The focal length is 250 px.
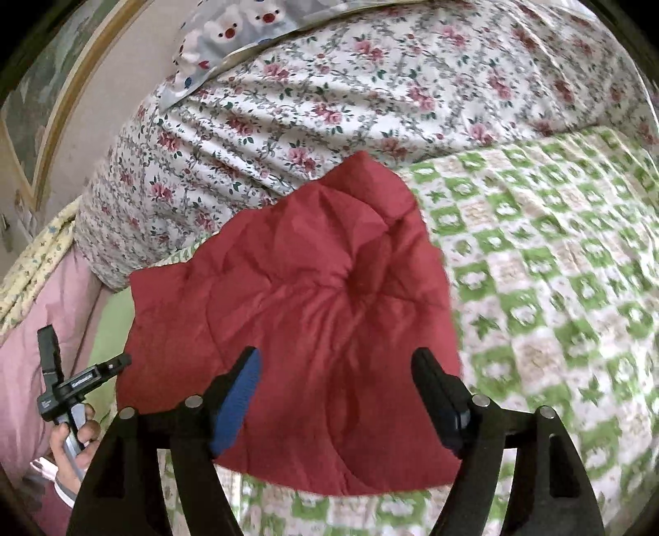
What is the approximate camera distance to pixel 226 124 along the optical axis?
32.9 cm

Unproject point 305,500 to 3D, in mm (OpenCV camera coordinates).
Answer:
(-25, 193, 162)

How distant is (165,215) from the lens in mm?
424

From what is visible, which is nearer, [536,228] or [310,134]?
[536,228]

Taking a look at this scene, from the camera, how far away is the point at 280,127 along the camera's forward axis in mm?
331

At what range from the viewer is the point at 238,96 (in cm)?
30.1

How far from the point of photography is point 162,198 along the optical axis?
1.285 ft

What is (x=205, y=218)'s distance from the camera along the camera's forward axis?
1.473ft

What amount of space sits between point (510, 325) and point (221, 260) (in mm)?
296

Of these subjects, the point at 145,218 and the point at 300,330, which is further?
the point at 145,218

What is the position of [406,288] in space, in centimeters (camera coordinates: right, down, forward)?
(5.3, 0.4, 17.9)

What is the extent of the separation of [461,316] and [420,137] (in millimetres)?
268

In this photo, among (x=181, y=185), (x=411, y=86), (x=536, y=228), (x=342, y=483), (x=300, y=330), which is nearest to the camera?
(x=342, y=483)

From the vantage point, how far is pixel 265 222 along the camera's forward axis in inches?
9.94

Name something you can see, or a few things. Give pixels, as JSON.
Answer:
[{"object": "bedspread", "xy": [556, 289]}]

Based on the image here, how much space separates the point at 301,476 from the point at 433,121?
45.2 cm

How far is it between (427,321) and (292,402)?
109mm

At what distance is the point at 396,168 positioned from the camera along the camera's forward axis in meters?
0.366
